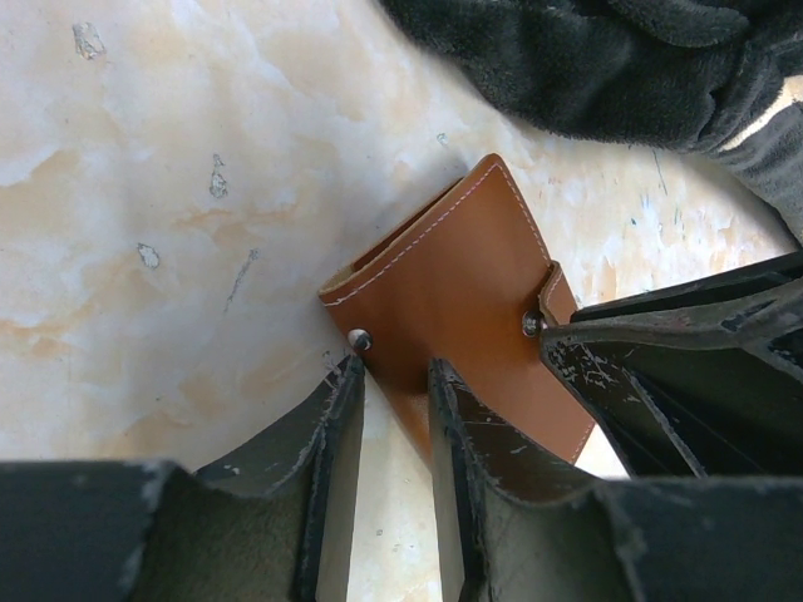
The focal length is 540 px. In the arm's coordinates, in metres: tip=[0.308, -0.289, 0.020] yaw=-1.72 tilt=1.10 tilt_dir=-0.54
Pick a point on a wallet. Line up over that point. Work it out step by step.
Wallet: at (451, 295)
Where the gripper would land: (391, 371)
Error right in the picture ~ 0.017 m
Error up in the picture ~ 0.021 m
Picture right, in the arm's axes = (cos(yaw), sin(yaw)) = (cos(-1.72), sin(-1.72)) = (-0.149, -0.989)
Picture up, in the arm's axes = (-sin(yaw), cos(yaw)) = (0.989, -0.149)
Move = error right * picture right + error up * picture up = 0.017 * (-0.149, -0.989) + 0.021 * (0.989, -0.149) = (0.018, -0.020) m
Goal = tip + move = (0.308, -0.289) + (0.018, -0.020) = (0.326, -0.309) m
Distance to move = sqrt(0.018**2 + (-0.020)**2) = 0.027 m
Lined up to begin with (within 0.02 m)? 0.027 >= 0.02, so no
